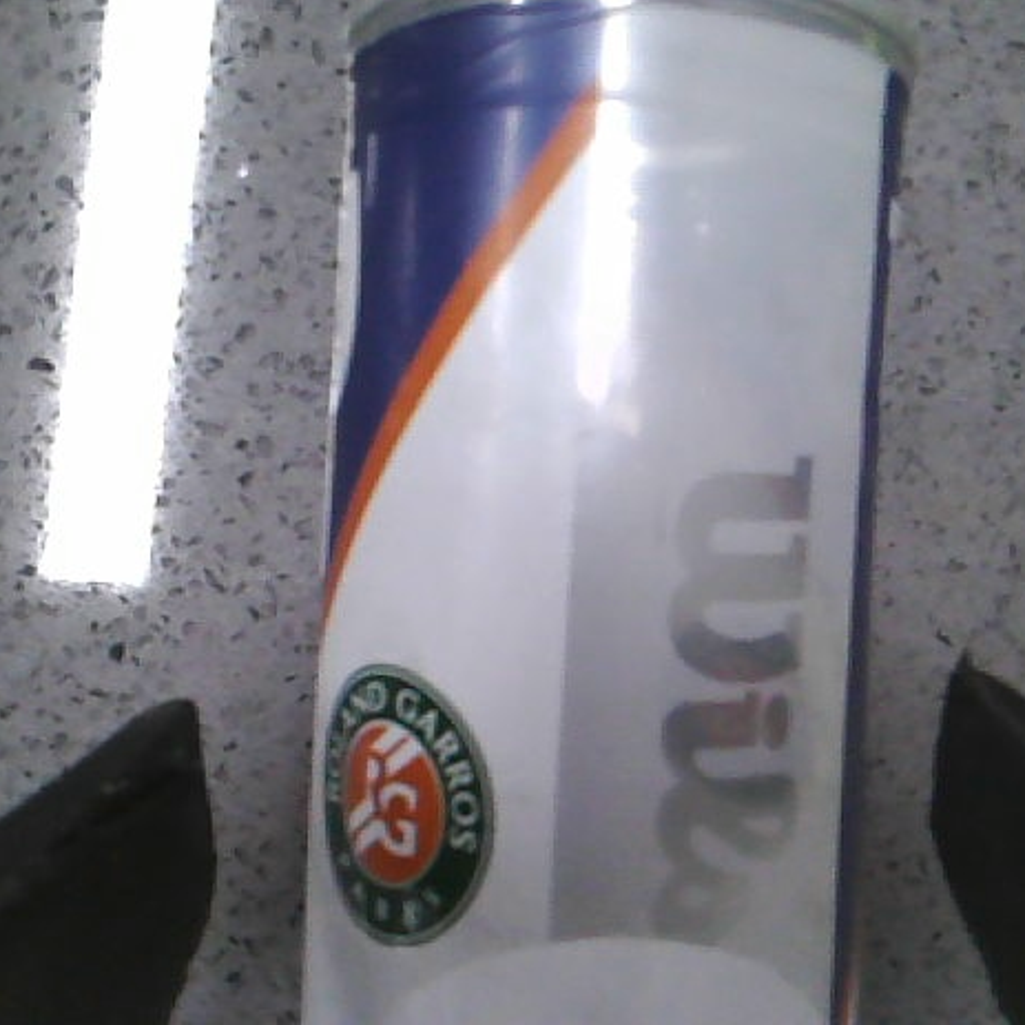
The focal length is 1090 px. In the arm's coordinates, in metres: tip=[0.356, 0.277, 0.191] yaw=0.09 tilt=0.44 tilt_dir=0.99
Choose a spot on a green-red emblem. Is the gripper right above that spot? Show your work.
Green-red emblem: pixel (408, 804)
Going straight down, the gripper lands at: (581, 767)
Gap right in the picture ≈ -0.020 m
Gap up in the picture ≈ 0.002 m
Picture right, in the arm's axes = (cos(yaw), sin(yaw)) = (cos(0.09), sin(0.09)) = (0.996, 0.090)
Picture up, in the arm's axes = (-sin(yaw), cos(yaw)) = (-0.090, 0.996)
Move = gap right * picture right + gap up * picture up = -0.020 * (0.996, 0.090) + 0.002 * (-0.090, 0.996) = (-0.020, 0.000) m
Target = tip + move = (0.356, 0.277) + (-0.020, 0.000) = (0.336, 0.277) m
Distance to move = sqrt((-0.020)^2 + 0.000^2) = 0.02000 m
Lined up (within 0.02 m)? 0.02000 >= 0.02, so no
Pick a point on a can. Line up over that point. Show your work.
Can: pixel (603, 404)
Going straight down, the gripper lands at: (581, 767)
Gap right in the picture ≈ -0.003 m
Gap up in the picture ≈ 0.038 m
Picture right, in the arm's axes = (cos(yaw), sin(yaw)) = (cos(0.09), sin(0.09)) = (0.996, 0.090)
Picture up, in the arm's axes = (-sin(yaw), cos(yaw)) = (-0.090, 0.996)
Move = gap right * picture right + gap up * picture up = -0.003 * (0.996, 0.090) + 0.038 * (-0.090, 0.996) = (-0.006, 0.038) m
Target = tip + move = (0.356, 0.277) + (-0.006, 0.038) = (0.350, 0.315) m
Distance to move = sqrt((-0.006)^2 + 0.038^2) = 0.038 m
Already lined up (within 0.02 m)? 0.038 >= 0.02, so no
